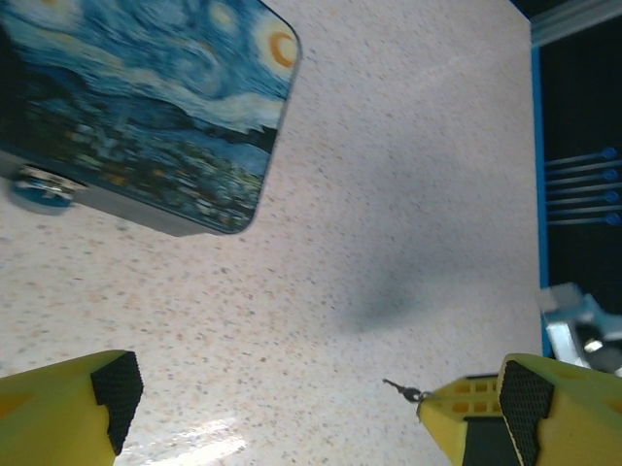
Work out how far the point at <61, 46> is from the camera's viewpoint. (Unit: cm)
14.5 centimeters
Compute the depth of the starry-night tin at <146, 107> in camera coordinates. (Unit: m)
0.165 meters
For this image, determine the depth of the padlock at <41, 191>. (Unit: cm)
17.2 centimeters
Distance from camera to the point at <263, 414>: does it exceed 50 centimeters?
No
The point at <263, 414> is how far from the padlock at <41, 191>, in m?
0.206 meters
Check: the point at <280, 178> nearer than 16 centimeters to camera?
No
